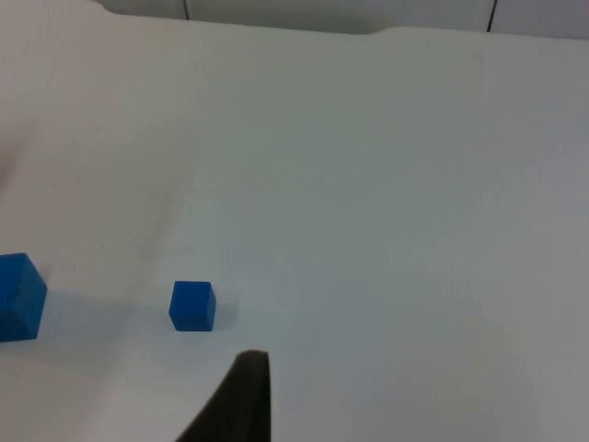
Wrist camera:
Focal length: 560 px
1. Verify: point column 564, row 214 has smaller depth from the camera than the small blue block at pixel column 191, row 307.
No.
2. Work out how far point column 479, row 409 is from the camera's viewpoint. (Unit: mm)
337
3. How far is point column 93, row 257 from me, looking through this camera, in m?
0.416
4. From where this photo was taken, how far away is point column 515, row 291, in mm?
389
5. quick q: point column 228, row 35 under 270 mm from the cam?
No.
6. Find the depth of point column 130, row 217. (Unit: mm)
440
